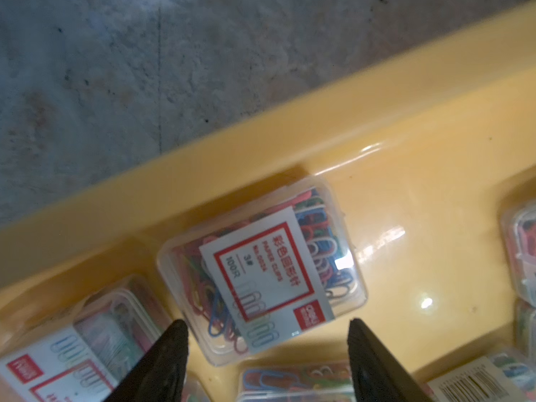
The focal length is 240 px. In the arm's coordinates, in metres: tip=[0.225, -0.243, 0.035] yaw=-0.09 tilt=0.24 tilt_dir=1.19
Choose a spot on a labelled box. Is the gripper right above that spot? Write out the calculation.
Labelled box: pixel (263, 270)
Going straight down, the gripper lands at: (267, 327)
Gap right in the image ≈ -0.001 m
Gap up in the image ≈ 0.024 m
Image right, in the arm's axes = (cos(yaw), sin(yaw)) = (cos(-0.09), sin(-0.09)) = (0.996, -0.090)
Image up, in the arm's axes = (-sin(yaw), cos(yaw)) = (0.090, 0.996)
Move = gap right × image right + gap up × image up = -0.001 × (0.996, -0.090) + 0.024 × (0.090, 0.996) = (0.001, 0.024) m
Target = tip + move = (0.225, -0.243) + (0.001, 0.024) = (0.226, -0.219) m
Distance to move = √(0.001² + 0.024²) = 0.024 m
Lined up (within 0.02 m)? 0.024 ≥ 0.02, so no
